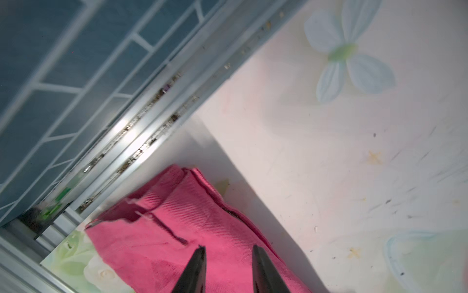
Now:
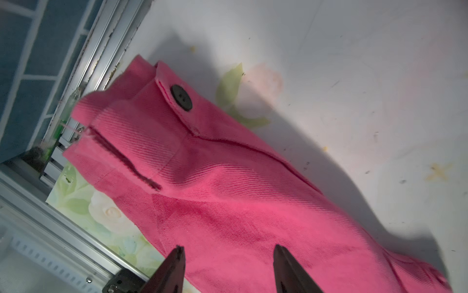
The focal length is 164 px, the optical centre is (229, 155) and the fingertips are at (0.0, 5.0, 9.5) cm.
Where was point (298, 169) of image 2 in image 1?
[268, 241]
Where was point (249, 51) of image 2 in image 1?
[234, 171]
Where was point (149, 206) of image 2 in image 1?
[147, 272]
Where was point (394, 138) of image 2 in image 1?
[327, 230]
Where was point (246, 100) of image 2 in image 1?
[230, 200]
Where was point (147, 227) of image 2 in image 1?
[144, 289]
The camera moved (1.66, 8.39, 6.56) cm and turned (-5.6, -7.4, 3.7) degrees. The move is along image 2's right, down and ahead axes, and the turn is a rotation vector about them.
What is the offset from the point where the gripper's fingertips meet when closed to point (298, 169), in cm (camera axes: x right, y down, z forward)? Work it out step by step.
Same point in image 1: (268, 241)
Lens distortion: small, but non-square pixels can throw off triangulation
Depth: about 17.8 cm
Right of the camera: about 7.6 cm
Down from the camera: about 1.4 cm
Offset = (right, down, depth) - fingertips = (7.6, 1.4, 17.8) - (0.0, 5.0, 9.5) = (7.6, -3.6, 8.3) cm
Between the fingers? no
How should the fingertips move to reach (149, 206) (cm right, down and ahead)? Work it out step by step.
Same point in image 1: (147, 272)
Lens distortion: small, but non-square pixels can throw off triangulation
Depth: about 18.3 cm
Right of the camera: about -8.9 cm
Down from the camera: about 5.3 cm
Offset = (right, down, depth) - fingertips = (-8.9, 5.3, 18.3) - (0.0, 5.0, 9.5) = (-8.9, 0.3, 8.8) cm
Between the fingers? no
